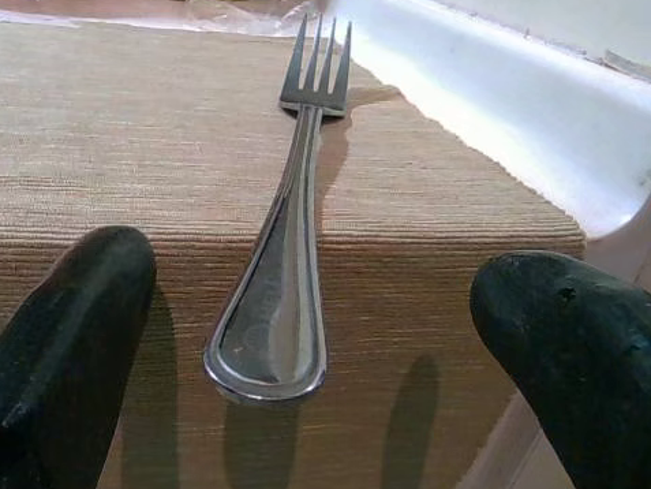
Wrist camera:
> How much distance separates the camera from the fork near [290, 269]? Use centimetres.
approx. 11.3 cm
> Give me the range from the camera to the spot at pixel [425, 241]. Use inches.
approx. 5.4 in
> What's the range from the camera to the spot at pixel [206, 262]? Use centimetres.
approx. 11.8 cm
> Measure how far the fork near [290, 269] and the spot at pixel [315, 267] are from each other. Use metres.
approx. 0.006 m
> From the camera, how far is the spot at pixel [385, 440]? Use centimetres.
approx. 17.3 cm
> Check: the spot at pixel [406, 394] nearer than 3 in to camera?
no
